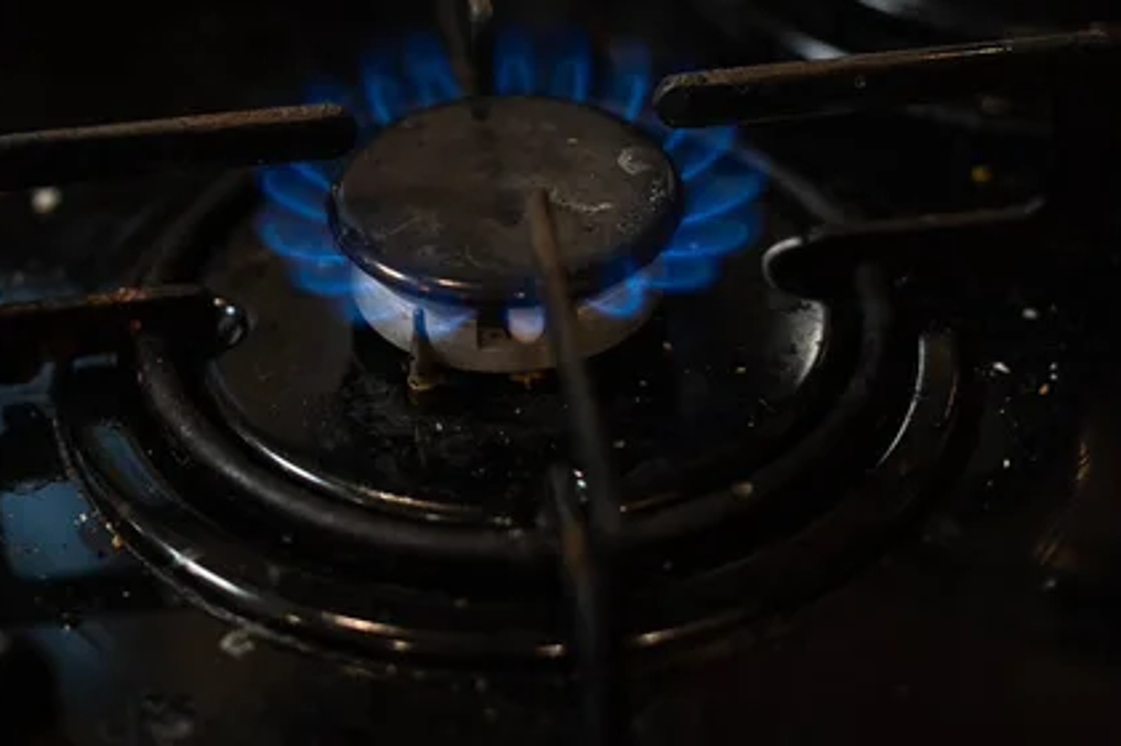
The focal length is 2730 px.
### In the real world, how long is the burner cap at pixel (483, 193)? Answer in a sentence.
Lengthwise, the burner cap at pixel (483, 193) comes in at around 0.068 metres.

### From the image, estimate how long the blue flame at pixel (525, 75) really is. Answer in a sentence.
Based on the photo, the length of the blue flame at pixel (525, 75) is estimated at 0.106 metres.

### Roughly how long would you say the burner ring at pixel (496, 566) is? Answer in a sentence.
Measured end to end, the burner ring at pixel (496, 566) is approximately 0.155 metres.

### How far back from the lens is the burner ring at pixel (496, 566)? Answer in a sentence.
The range from the camera to the burner ring at pixel (496, 566) is 0.492 metres.

